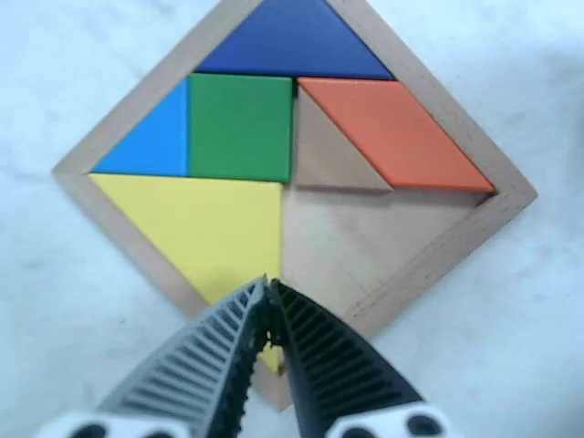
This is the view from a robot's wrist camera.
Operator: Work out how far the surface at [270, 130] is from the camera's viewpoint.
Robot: About 5.5 inches.
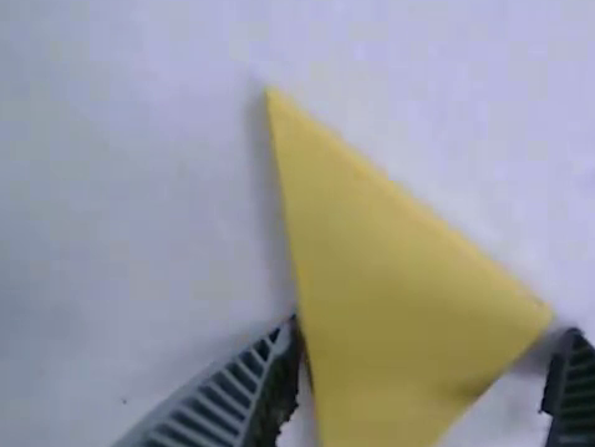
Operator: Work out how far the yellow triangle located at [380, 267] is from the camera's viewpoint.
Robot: About 4.3 inches.
